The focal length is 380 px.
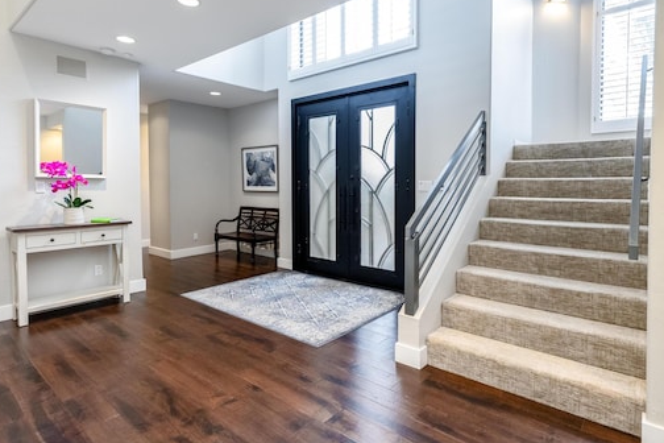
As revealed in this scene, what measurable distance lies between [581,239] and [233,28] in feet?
11.0

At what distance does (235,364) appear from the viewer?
8.95 feet

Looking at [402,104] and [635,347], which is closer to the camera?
[635,347]

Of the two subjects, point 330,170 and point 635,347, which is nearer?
point 635,347

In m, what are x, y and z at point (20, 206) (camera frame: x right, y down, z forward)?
(-2.95, -0.15, 3.67)

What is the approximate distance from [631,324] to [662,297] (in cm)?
64

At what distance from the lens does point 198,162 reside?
6760 mm

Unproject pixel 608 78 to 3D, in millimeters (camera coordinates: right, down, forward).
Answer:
(3093, -1605, 4140)

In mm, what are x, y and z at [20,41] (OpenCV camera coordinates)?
(-2925, -1694, 3546)

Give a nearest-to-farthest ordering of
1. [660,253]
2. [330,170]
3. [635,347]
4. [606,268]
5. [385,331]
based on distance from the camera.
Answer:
1. [660,253]
2. [635,347]
3. [606,268]
4. [385,331]
5. [330,170]

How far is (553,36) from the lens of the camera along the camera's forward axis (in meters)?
4.34

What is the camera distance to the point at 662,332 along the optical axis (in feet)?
5.75

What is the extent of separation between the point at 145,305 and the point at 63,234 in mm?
1031

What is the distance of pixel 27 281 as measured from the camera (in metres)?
3.57

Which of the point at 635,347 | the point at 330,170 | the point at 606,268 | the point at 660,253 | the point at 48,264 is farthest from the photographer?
the point at 330,170

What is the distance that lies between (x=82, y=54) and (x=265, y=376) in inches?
148

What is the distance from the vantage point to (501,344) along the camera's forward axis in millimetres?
2508

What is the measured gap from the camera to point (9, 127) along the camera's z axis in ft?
11.7

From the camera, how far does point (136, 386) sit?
245 cm

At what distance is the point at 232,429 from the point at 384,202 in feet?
10.0

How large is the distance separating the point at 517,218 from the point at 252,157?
15.2 ft

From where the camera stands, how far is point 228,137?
7154mm

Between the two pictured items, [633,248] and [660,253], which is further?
[633,248]
